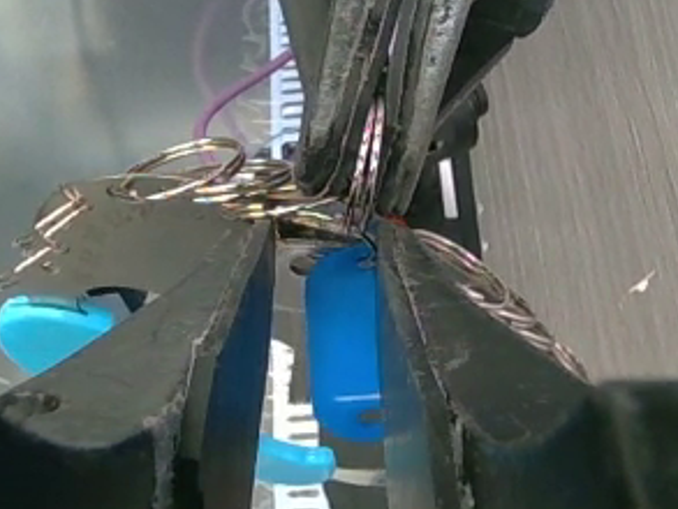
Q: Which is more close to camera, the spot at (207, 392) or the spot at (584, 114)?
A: spot at (207, 392)
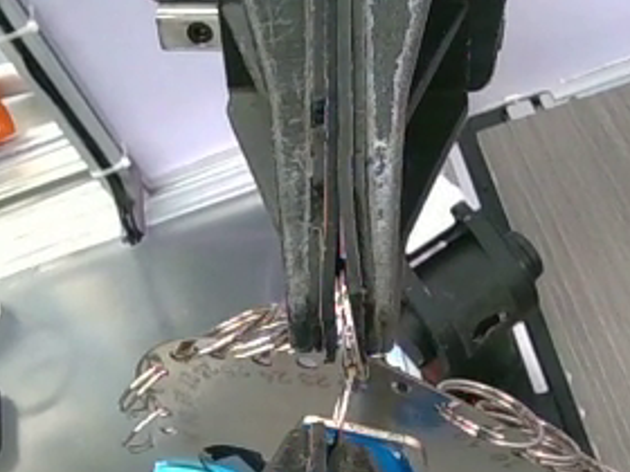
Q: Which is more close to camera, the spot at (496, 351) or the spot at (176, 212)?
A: spot at (496, 351)
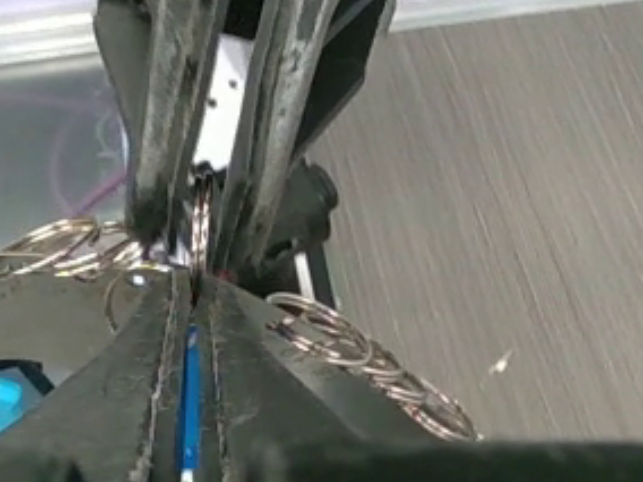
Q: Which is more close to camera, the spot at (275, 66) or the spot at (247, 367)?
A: spot at (247, 367)
